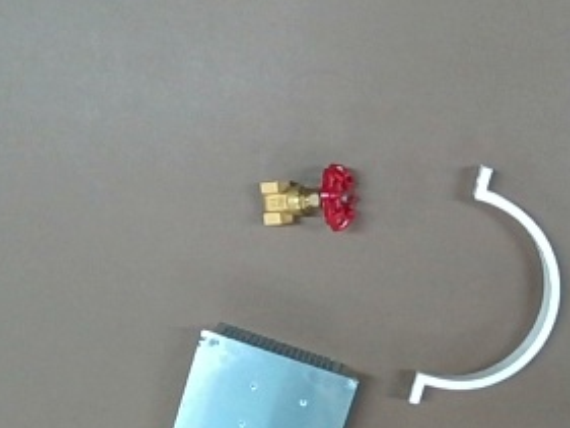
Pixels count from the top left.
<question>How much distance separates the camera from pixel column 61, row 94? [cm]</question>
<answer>About 66.4 cm from the camera.</answer>
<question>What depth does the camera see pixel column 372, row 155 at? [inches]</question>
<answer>Looks like 25.0 in.</answer>
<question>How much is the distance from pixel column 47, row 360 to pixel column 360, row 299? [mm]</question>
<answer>Roughly 273 mm.</answer>
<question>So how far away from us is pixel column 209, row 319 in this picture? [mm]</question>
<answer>663 mm from the camera.</answer>
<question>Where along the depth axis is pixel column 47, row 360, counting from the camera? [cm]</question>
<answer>Approximately 68.4 cm.</answer>
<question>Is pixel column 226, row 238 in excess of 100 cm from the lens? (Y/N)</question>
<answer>N</answer>
